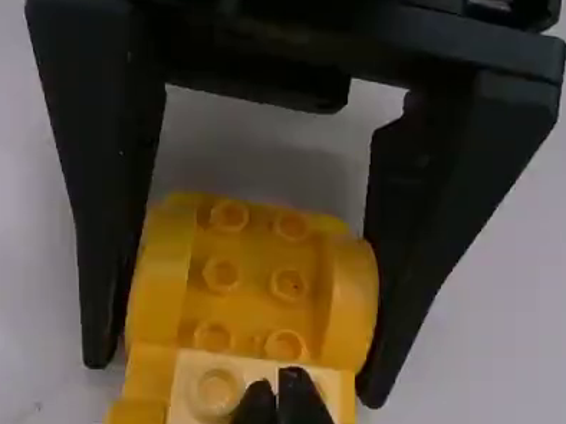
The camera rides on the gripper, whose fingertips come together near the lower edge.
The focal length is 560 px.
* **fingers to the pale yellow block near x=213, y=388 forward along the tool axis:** 8 millimetres.
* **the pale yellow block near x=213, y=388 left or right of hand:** Left.
